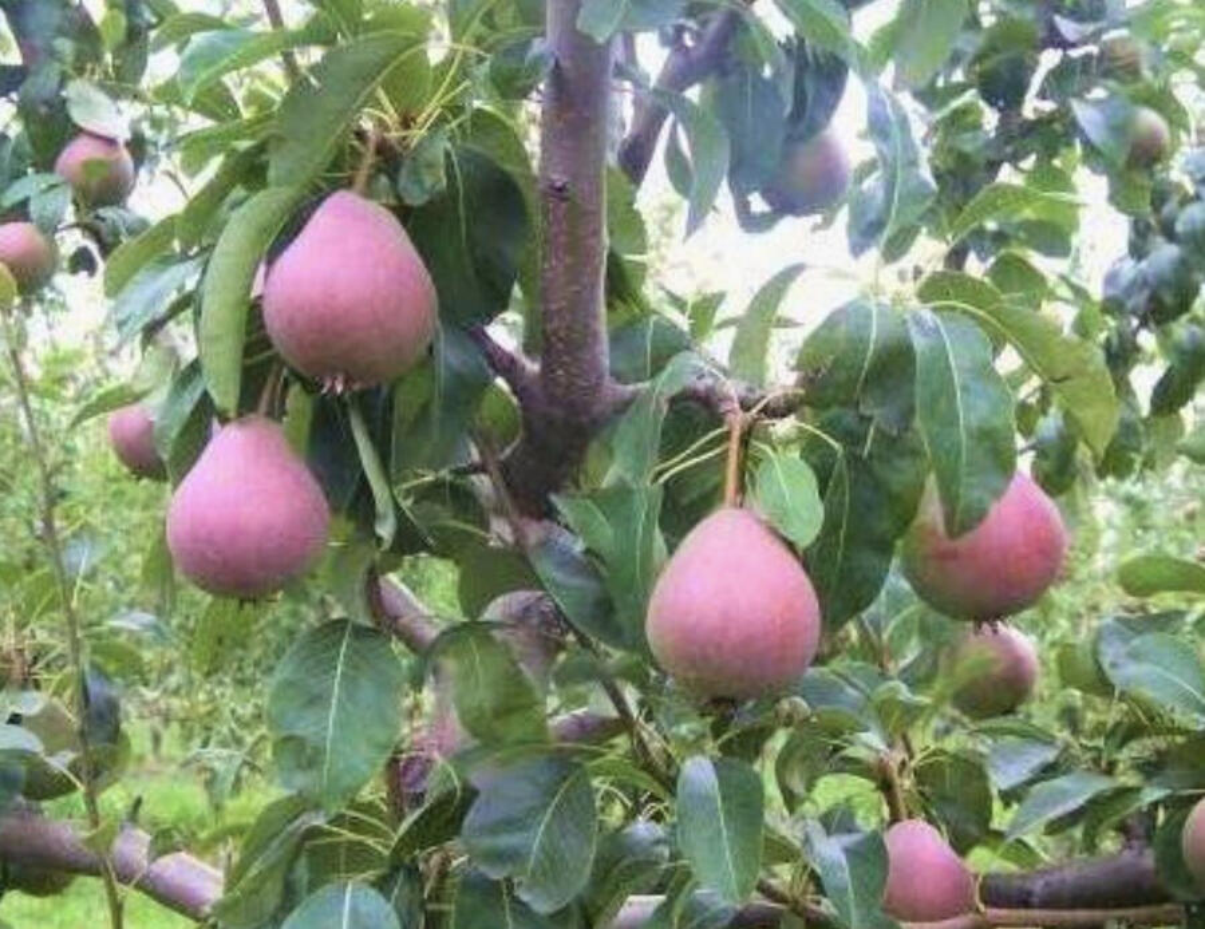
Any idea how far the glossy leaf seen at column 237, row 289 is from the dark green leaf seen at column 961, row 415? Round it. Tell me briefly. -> roughly 0.3 metres
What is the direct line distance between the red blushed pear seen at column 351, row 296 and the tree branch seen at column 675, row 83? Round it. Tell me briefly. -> 0.3 metres
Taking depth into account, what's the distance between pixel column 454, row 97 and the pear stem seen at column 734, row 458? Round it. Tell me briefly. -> Around 0.2 metres, point to point.
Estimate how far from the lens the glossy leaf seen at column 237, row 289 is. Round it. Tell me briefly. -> It's roughly 1.3 metres from the lens.
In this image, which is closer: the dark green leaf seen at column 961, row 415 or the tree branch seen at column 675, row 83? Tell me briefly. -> Pretty sure it's the dark green leaf.
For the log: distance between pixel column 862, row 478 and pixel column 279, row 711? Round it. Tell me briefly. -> About 0.3 metres apart.
